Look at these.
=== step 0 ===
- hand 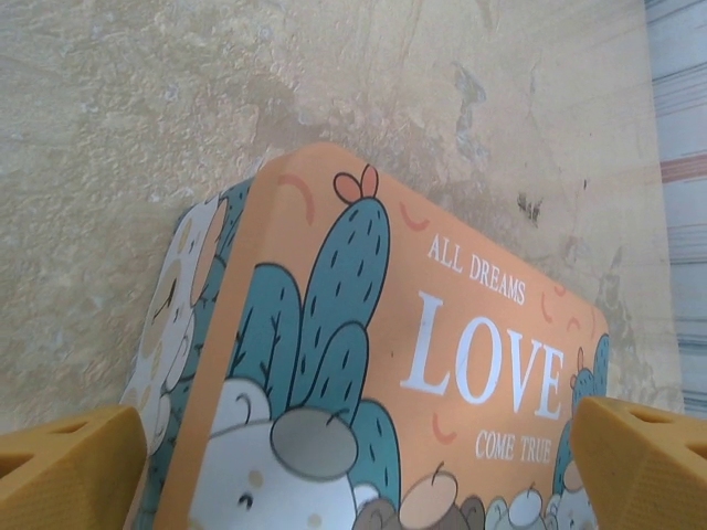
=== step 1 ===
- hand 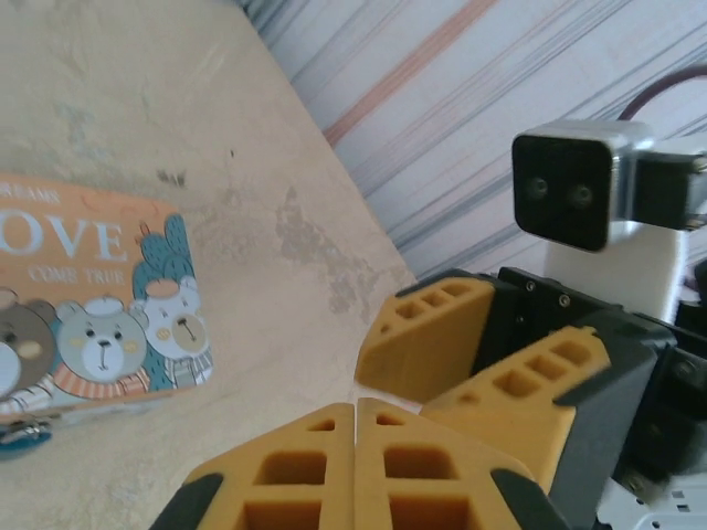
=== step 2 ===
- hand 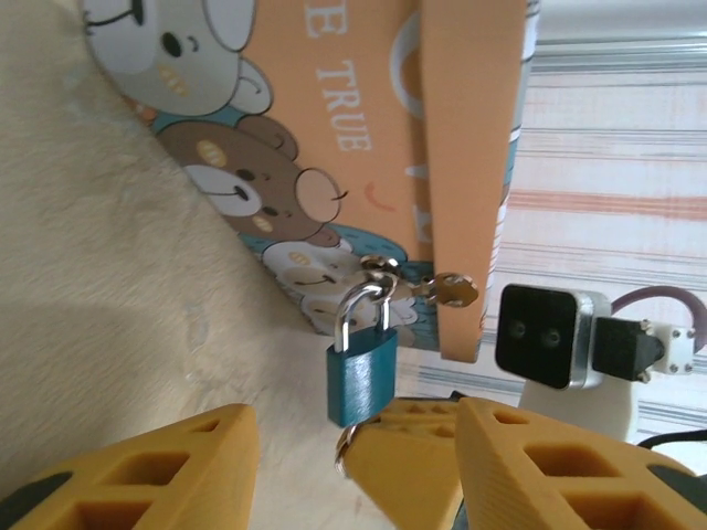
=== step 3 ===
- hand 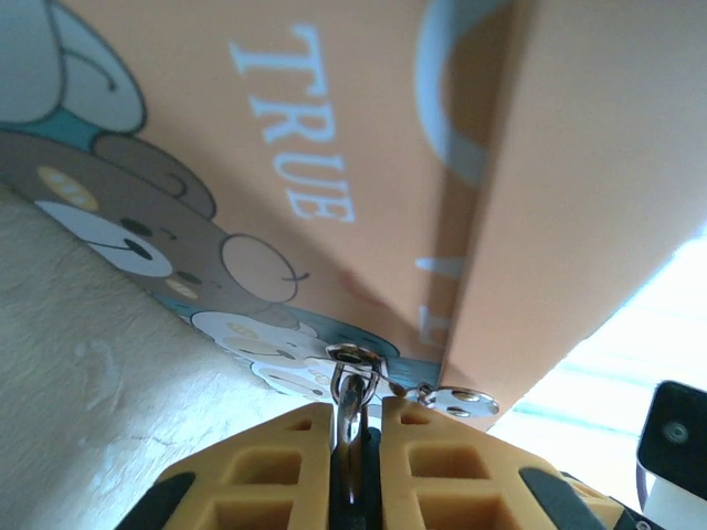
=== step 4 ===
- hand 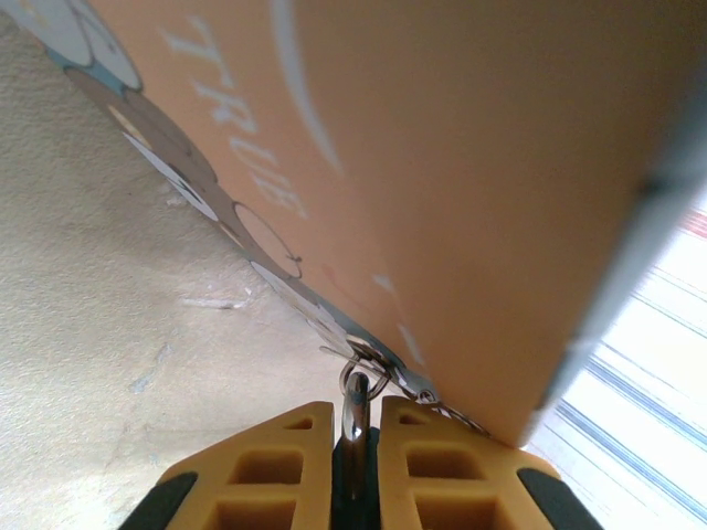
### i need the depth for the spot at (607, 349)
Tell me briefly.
Looks like 579 mm.

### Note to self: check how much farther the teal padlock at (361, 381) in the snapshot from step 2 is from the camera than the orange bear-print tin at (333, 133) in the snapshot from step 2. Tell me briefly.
I'd say 36 mm.

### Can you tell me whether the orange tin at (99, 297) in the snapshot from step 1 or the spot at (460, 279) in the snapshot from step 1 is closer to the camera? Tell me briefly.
the spot at (460, 279) in the snapshot from step 1

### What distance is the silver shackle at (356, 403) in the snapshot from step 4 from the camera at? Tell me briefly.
79 mm, roughly.

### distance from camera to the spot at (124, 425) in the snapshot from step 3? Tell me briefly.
It's 89 mm away.

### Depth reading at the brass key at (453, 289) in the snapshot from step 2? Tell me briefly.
Depth: 126 mm.

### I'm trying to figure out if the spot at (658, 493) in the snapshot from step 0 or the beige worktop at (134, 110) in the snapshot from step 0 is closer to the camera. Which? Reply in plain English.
Going with the spot at (658, 493) in the snapshot from step 0.

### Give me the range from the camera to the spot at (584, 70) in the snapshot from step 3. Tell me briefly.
About 35 mm.

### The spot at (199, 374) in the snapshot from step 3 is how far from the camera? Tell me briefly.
113 mm or so.

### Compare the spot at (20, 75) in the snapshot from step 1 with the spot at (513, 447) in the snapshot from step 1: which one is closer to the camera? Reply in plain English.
Should be the spot at (513, 447) in the snapshot from step 1.

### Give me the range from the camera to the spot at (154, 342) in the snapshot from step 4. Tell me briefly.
Around 128 mm.

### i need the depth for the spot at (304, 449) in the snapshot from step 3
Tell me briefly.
Its depth is about 70 mm.

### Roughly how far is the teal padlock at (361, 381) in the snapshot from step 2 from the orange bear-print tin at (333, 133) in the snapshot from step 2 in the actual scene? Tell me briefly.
Roughly 69 mm.

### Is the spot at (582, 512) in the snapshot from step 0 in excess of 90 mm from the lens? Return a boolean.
True

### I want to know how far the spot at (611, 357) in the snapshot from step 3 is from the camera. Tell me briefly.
Around 614 mm.

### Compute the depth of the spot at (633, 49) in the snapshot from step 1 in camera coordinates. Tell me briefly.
Close to 532 mm.

